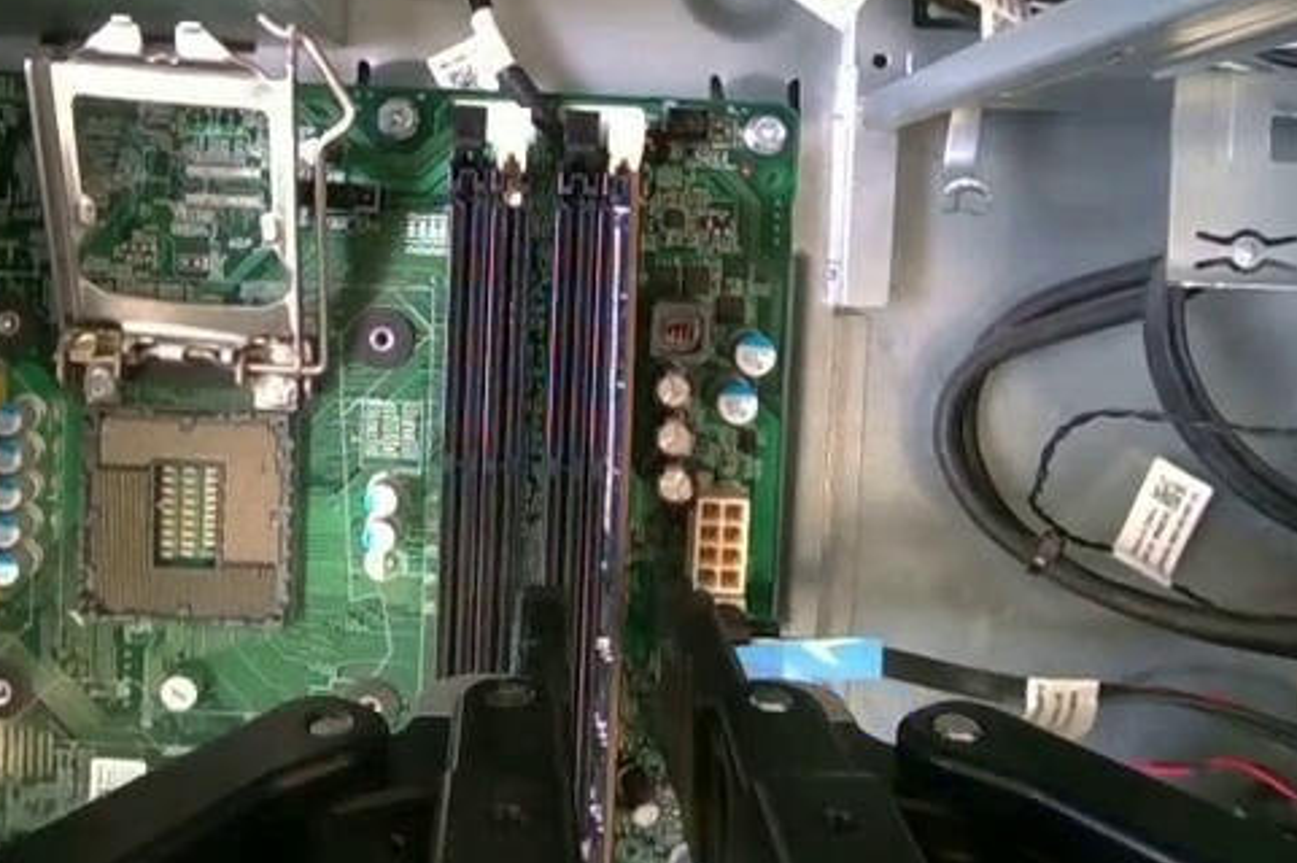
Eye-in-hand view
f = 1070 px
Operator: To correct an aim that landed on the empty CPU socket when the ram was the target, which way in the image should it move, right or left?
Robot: right
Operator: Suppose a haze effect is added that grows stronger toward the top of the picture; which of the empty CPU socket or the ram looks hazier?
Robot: the ram
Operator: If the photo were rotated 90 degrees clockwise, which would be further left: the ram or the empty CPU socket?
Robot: the empty CPU socket
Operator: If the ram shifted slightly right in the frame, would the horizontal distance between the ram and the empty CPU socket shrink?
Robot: no
